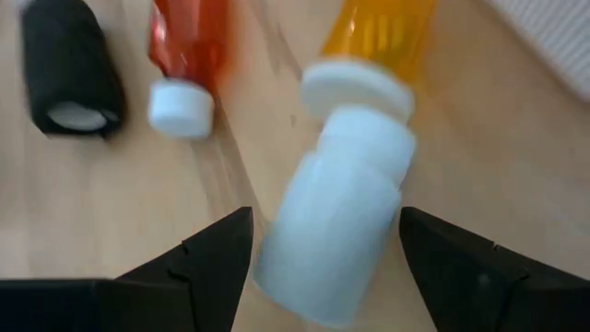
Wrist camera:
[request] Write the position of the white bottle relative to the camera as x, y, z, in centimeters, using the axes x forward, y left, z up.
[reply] (9.4, -0.9, -2.4)
